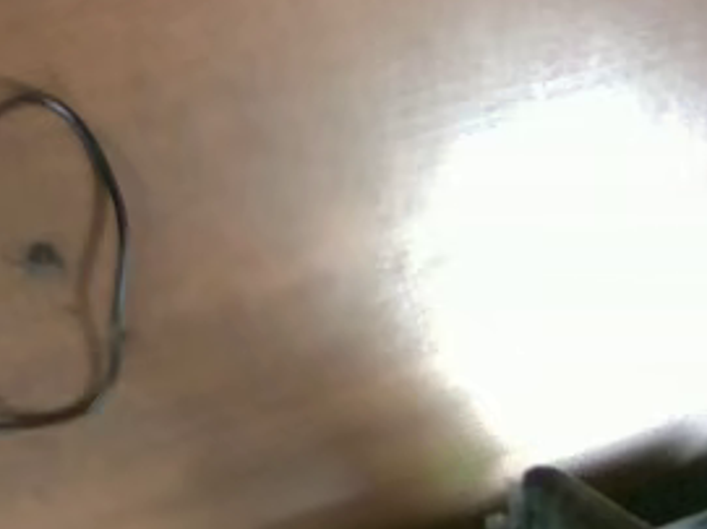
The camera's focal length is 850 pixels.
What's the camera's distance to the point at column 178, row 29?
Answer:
26 centimetres
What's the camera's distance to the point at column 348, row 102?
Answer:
29 centimetres
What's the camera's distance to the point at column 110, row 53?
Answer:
26 centimetres
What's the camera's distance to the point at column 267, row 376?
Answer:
32 centimetres
